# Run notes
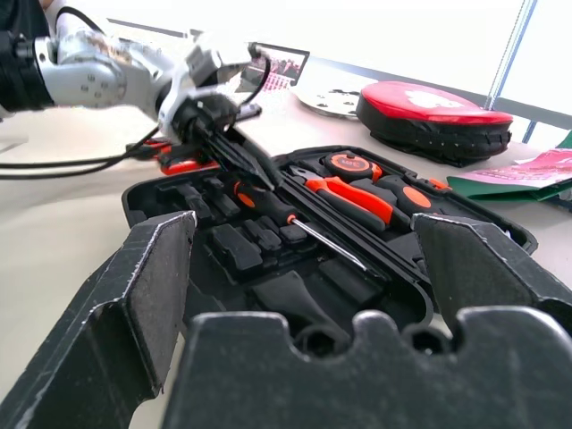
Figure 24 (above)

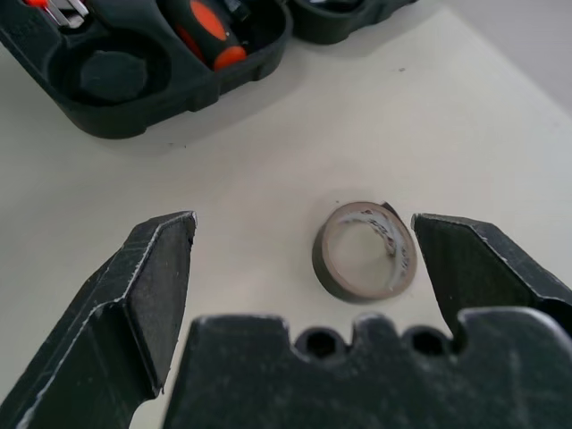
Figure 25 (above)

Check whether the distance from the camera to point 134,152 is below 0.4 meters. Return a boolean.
True

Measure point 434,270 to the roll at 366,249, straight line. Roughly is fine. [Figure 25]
0.09 meters.

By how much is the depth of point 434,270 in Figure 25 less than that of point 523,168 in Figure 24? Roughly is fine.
0.39 meters.

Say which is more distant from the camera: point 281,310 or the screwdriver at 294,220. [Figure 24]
The screwdriver at 294,220.

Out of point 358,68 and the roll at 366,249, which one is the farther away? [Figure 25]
Point 358,68.

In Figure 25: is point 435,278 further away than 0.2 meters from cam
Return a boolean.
False

